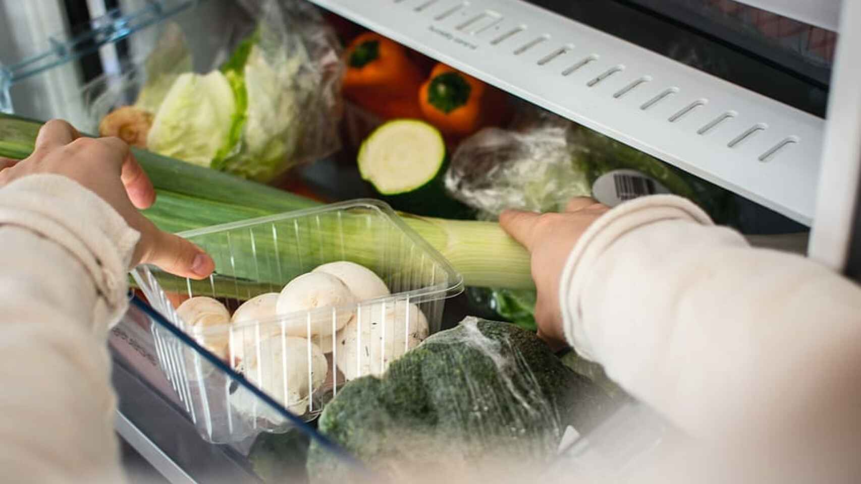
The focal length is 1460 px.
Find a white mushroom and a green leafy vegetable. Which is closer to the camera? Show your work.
White mushroom: pixel (280, 379), depth: about 81.4 cm
Green leafy vegetable: pixel (194, 118), depth: about 108.4 cm
Depths: 81.4 < 108.4
Answer: white mushroom
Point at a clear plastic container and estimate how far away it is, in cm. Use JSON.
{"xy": [301, 331], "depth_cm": 81.9}
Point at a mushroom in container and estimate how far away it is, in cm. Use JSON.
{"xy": [313, 301], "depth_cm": 83.7}
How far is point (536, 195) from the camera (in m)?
1.010
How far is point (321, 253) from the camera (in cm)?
91.5
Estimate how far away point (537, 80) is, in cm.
87.2
